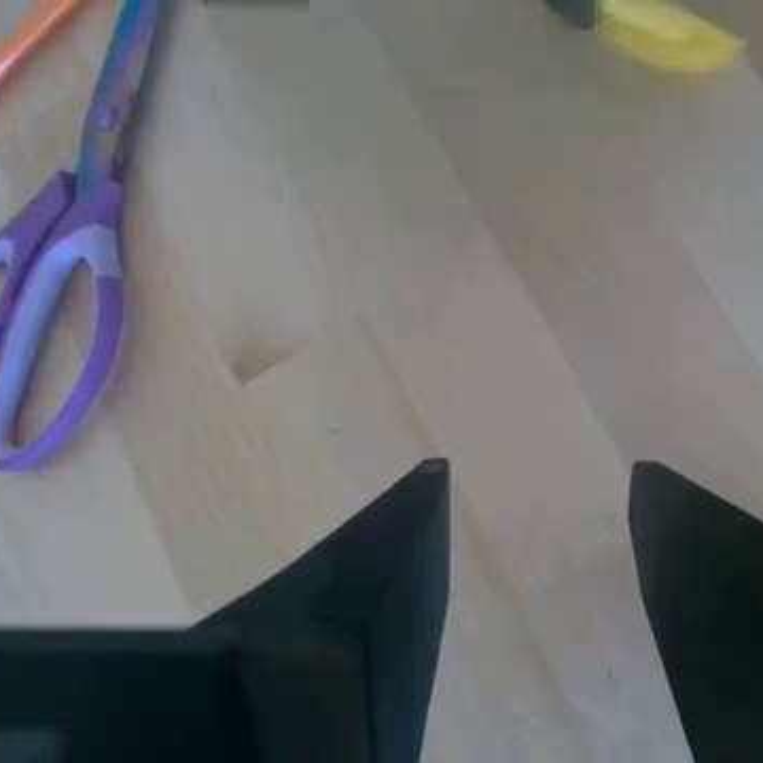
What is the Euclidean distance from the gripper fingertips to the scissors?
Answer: 0.202 m
